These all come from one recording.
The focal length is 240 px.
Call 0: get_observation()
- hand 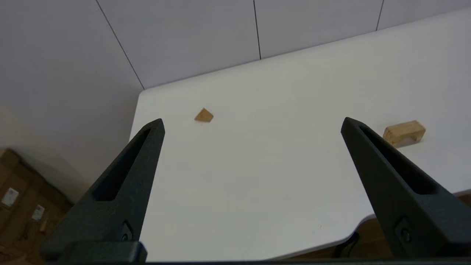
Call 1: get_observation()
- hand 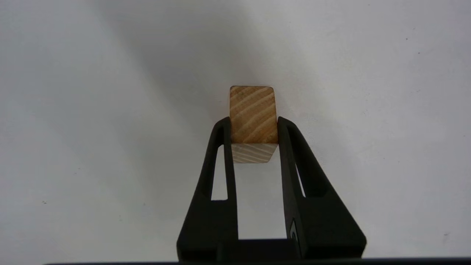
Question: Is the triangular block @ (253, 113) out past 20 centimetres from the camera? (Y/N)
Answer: N.

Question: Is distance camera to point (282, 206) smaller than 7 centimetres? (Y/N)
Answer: N.

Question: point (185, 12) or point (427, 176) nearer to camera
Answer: Point (185, 12).

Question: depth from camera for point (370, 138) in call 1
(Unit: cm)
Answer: Roughly 15.9 centimetres.

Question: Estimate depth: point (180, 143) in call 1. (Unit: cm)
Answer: Roughly 14.5 centimetres.

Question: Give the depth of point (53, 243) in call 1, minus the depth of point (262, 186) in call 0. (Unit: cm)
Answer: -29.2 centimetres.

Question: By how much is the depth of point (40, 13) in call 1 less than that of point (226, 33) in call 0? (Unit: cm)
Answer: 59.3 centimetres.

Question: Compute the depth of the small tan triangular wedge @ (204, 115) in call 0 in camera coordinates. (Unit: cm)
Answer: Roughly 62.5 centimetres.

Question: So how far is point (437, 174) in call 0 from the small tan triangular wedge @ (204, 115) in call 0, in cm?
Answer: Roughly 50.4 centimetres.

